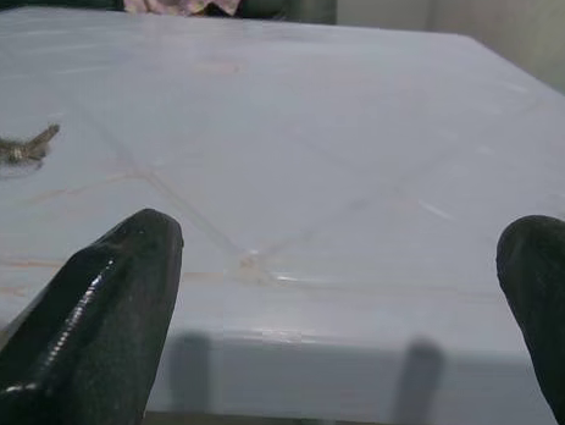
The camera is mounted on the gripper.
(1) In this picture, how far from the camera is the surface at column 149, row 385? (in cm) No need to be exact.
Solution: 8
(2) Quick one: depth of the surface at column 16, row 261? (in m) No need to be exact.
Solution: 0.20
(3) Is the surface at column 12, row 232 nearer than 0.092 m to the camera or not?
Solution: No
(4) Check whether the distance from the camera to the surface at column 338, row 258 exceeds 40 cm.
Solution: No
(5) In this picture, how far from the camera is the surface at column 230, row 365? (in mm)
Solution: 174
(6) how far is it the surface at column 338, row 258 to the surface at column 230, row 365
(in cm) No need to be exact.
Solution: 7
